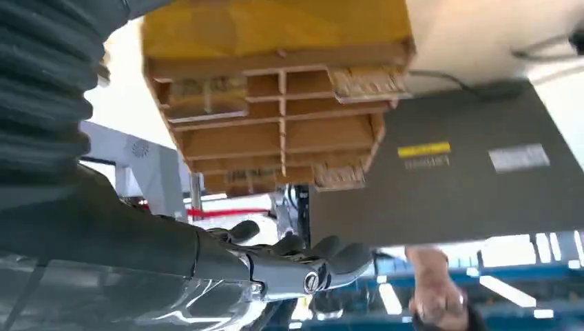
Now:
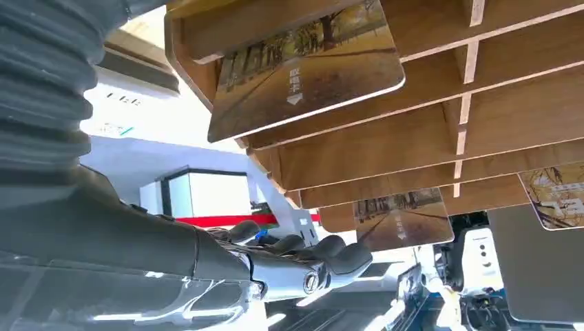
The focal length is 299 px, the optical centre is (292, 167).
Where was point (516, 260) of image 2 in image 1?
[317, 219]
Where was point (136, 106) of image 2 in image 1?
hidden
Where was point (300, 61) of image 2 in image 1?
[210, 94]
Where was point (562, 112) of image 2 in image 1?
[328, 135]
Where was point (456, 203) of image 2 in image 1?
[284, 178]
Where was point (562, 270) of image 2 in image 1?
[337, 224]
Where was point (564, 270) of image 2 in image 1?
[338, 224]
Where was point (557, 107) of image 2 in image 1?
[327, 132]
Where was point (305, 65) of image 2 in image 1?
[212, 96]
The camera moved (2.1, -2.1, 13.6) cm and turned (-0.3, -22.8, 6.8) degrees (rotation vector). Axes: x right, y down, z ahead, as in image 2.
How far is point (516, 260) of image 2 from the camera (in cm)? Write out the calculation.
Match in image 1: (317, 219)
Lens distortion: small
Without the rotation = (317, 219) rotated by (0.3, 22.8, -6.8) degrees = (455, 212)
Shift in x = 455 - 516 = -61 px
Pixels from centre = 455 - 292 = 163 px
Depth = (focal length × move right - pixels from centre × move ahead) / shift = (299 × 2.1 - 163 × 13.6) / (-61) = (627.9 - 2216.8) / (-61) = -1588.9 / (-61) = 26.0 cm
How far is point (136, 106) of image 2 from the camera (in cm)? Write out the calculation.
Match in image 1: hidden, so can't triangulate
Depth ≈ 22.2 cm
